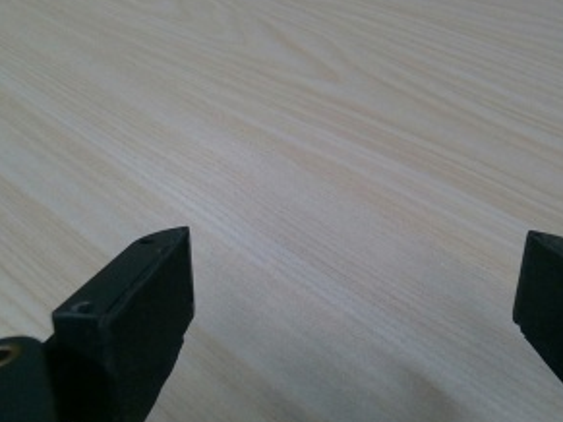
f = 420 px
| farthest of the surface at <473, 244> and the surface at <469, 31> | The surface at <469, 31> |
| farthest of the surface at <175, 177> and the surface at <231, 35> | The surface at <231, 35> |
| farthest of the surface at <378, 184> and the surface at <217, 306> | The surface at <378, 184> |
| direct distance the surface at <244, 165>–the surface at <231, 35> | 9 cm |
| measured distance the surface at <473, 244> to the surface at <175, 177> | 11 cm |
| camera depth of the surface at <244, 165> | 17 cm |
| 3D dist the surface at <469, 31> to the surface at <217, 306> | 20 cm |
